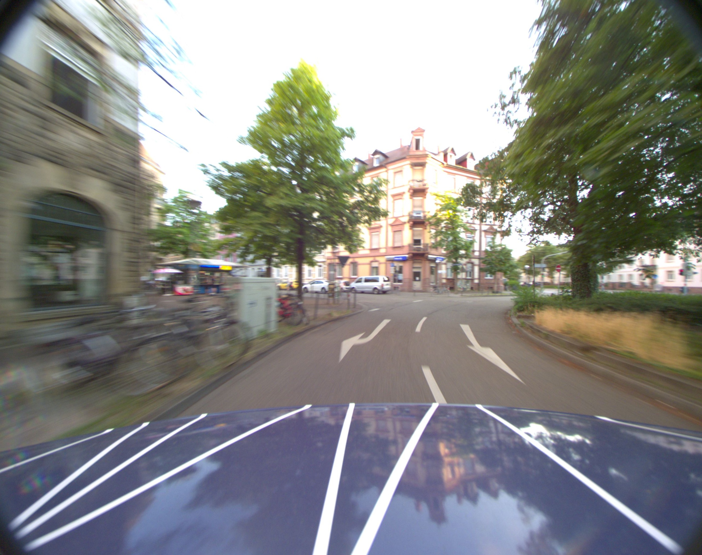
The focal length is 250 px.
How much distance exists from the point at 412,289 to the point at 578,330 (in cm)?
2276

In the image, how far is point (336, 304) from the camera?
1573 cm

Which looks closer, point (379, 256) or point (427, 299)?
point (427, 299)

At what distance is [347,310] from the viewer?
12.6 m

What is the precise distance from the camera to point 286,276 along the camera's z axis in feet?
144

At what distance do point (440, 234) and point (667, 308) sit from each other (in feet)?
62.9

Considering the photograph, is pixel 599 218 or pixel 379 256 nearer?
pixel 599 218

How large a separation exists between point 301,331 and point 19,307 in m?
6.05

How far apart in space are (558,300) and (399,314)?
8.41 m

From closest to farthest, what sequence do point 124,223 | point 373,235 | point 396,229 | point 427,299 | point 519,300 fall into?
1. point 124,223
2. point 519,300
3. point 427,299
4. point 396,229
5. point 373,235

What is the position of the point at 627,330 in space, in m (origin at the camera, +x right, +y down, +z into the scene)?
(6.18, 1.13, 5.55)

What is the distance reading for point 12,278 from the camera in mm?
5094

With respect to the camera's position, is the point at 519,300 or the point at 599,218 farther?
the point at 519,300

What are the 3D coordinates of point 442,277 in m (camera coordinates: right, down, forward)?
(11.31, -0.38, 30.74)

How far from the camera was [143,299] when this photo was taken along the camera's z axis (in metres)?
8.00

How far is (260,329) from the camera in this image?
6.39 meters

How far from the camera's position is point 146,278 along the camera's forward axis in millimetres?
8286

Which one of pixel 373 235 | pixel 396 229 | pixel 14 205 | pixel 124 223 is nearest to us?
pixel 14 205

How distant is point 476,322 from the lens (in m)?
9.87

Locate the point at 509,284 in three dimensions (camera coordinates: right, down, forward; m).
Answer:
(22.74, 0.65, 35.80)

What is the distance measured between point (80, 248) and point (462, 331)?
17.8m

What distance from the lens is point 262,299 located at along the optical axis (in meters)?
6.44

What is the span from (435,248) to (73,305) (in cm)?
2959
